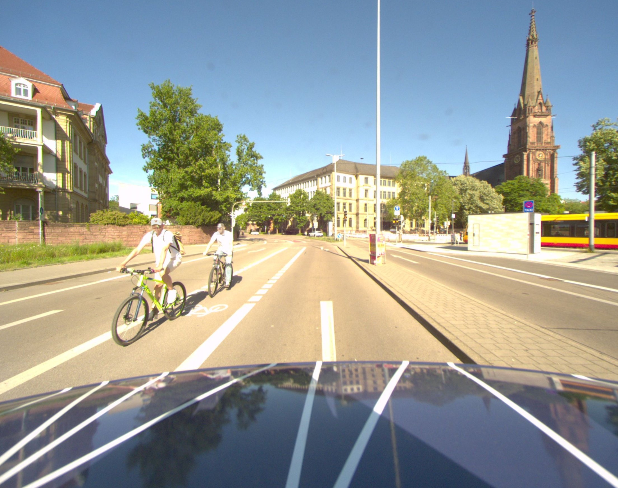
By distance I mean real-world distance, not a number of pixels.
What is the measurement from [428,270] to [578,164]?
166 ft

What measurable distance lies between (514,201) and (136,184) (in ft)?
375

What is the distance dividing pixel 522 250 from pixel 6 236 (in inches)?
1426

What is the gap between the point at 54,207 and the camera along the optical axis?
30.1 m

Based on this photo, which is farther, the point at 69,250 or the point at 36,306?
the point at 69,250

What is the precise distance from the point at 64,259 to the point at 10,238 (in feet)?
35.3

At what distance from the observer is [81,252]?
15765 millimetres

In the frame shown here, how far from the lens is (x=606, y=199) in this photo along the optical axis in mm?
38578

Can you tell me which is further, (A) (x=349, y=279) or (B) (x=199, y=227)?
(B) (x=199, y=227)

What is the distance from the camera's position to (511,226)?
16763 mm

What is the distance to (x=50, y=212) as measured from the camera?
98.3 feet

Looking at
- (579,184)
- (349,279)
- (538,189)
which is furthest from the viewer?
(538,189)

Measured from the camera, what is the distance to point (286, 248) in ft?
80.5

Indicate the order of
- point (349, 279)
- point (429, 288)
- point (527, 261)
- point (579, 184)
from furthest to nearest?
point (579, 184) → point (527, 261) → point (349, 279) → point (429, 288)

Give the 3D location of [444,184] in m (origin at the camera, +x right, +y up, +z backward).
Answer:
(33.49, 14.60, -60.79)

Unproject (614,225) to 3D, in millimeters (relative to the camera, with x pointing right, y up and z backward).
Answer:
(25274, 1524, -19964)

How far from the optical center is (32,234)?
802 inches

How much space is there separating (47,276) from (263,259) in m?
9.26

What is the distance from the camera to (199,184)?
3238cm

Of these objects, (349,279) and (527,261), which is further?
(527,261)

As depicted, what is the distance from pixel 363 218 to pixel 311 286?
7346 centimetres

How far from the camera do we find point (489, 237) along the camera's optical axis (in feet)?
58.9

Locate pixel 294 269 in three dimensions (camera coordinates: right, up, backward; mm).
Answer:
(-602, -1126, -11667)
